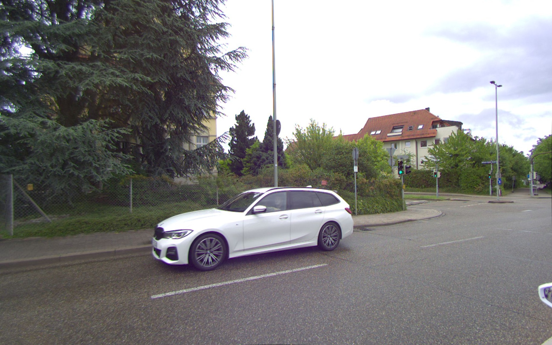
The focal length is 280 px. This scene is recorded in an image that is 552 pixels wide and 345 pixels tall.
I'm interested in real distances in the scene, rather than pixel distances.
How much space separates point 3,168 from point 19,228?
189cm

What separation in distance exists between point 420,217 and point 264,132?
13.5 meters

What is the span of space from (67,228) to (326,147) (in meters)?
14.6

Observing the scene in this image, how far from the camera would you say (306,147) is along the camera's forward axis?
19763 mm

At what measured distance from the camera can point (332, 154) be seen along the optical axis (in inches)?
625

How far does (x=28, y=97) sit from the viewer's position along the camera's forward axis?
7.59 m

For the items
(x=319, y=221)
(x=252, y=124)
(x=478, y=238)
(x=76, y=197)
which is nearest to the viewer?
(x=319, y=221)

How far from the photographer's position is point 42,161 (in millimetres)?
7450

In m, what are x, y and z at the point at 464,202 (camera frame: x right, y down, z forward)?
(14.98, 2.17, 22.71)

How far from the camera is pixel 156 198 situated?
11.4 m

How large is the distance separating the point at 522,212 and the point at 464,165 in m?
27.8

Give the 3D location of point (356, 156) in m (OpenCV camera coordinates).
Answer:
(4.35, -0.95, 15.80)

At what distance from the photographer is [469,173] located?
37.3m

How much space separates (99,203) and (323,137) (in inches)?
538

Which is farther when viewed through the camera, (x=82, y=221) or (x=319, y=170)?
(x=319, y=170)

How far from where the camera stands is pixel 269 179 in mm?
11931

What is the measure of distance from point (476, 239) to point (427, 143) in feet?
144

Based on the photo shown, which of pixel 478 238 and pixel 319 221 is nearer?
pixel 319 221

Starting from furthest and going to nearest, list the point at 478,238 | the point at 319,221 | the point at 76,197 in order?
the point at 76,197, the point at 478,238, the point at 319,221

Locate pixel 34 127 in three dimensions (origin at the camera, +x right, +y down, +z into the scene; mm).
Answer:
(-5954, -1109, 6927)

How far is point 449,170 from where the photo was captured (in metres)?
39.3

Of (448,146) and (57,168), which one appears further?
(448,146)

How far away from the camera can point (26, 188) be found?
27.0 ft
